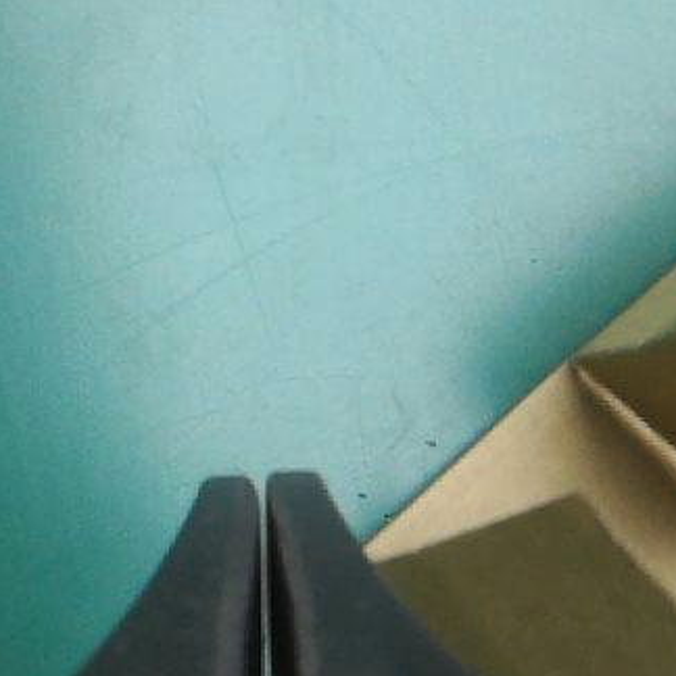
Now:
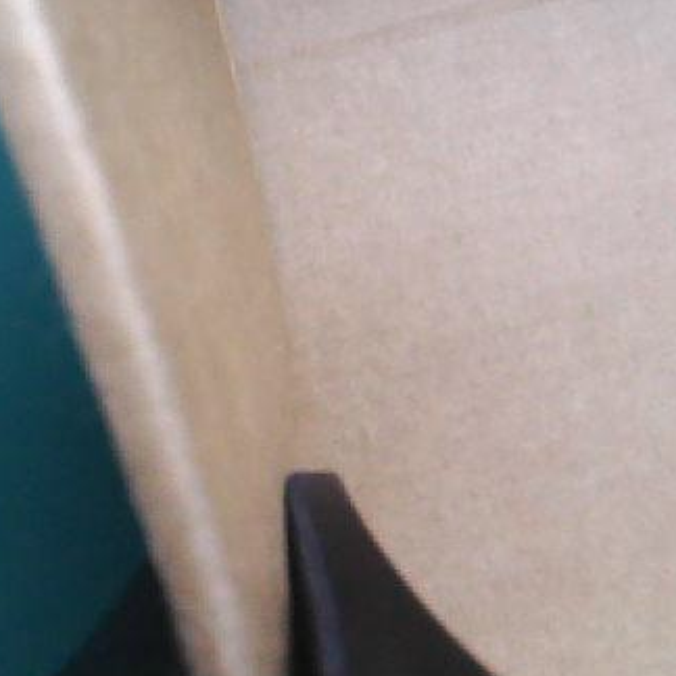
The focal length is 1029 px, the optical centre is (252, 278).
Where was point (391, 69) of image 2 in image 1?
[561, 107]
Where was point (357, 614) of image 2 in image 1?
on the gripper
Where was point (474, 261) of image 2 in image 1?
[608, 190]
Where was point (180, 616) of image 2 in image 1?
on the gripper
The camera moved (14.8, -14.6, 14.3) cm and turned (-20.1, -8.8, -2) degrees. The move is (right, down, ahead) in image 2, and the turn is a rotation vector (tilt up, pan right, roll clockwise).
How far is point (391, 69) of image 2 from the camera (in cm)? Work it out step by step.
Match in image 1: (561, 107)
Lens distortion: small
Without the rotation = (561, 107) rotated by (20.1, 8.8, 2) degrees = (816, -316)
Disparity in x = 816 − 391 = 425 px
Pixels from centre = 816 − 252 = 564 px
Depth = (focal length × move right − pixels from centre × move ahead) ÷ disparity = (1029 × 14.8 − 564 × 14.3) ÷ 425 = (15229.2 − 8065.2) ÷ 425 = 7164 ÷ 425 = 16.9 cm
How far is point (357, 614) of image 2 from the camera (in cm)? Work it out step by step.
Match in image 1: it moves with the camera, so can't triangulate
Depth ≈ 8.5 cm
